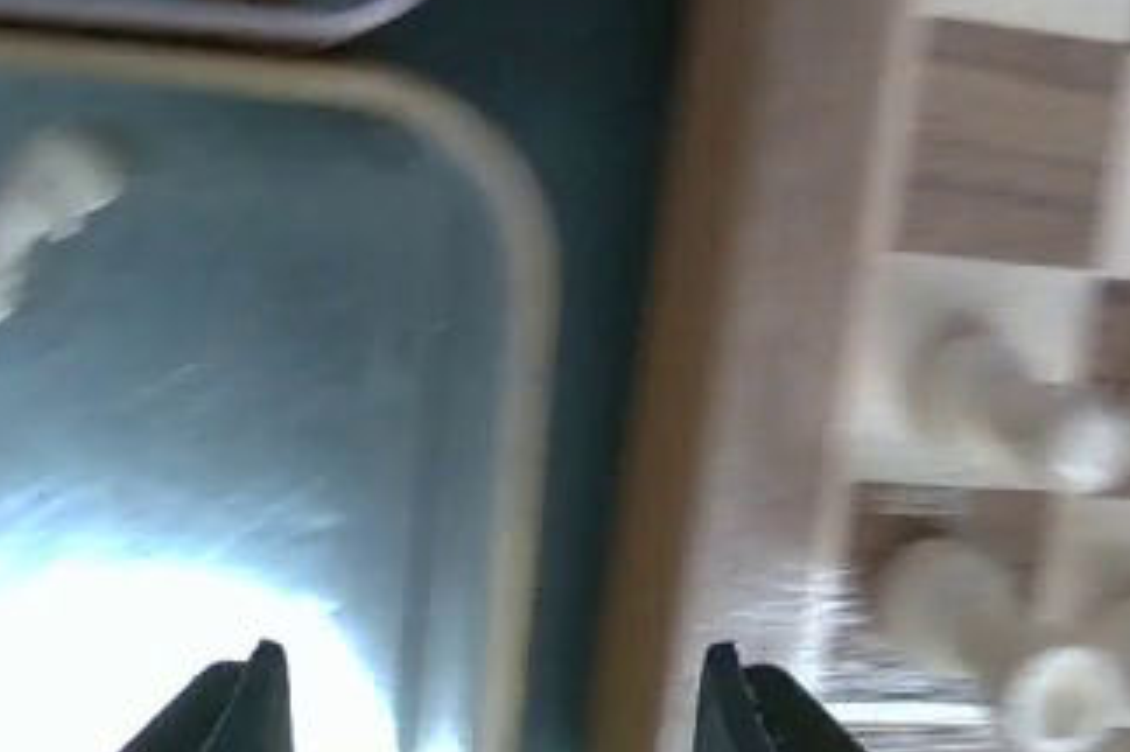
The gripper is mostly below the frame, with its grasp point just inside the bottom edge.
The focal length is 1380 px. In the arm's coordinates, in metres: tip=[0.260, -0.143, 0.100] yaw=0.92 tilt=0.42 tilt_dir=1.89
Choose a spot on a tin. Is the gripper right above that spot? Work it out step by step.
Tin: pixel (519, 330)
Spot straight below the gripper: (339, 440)
Error right in the picture: about 0.012 m
Error up in the picture: about 0.023 m
Picture right, in the arm's axes = (cos(yaw), sin(yaw)) = (cos(0.92), sin(0.92)) = (0.606, 0.796)
Picture up, in the arm's axes = (-sin(yaw), cos(yaw)) = (-0.796, 0.606)
Move = error right * picture right + error up * picture up = 0.012 * (0.606, 0.796) + 0.023 * (-0.796, 0.606) = (-0.011, 0.023) m
Goal = tip + move = (0.260, -0.143) + (-0.011, 0.023) = (0.249, -0.120) m
Length of the move = sqrt((-0.011)^2 + 0.023^2) = 0.025 m
Lined up (within 0.02 m)? 0.025 >= 0.02, so no
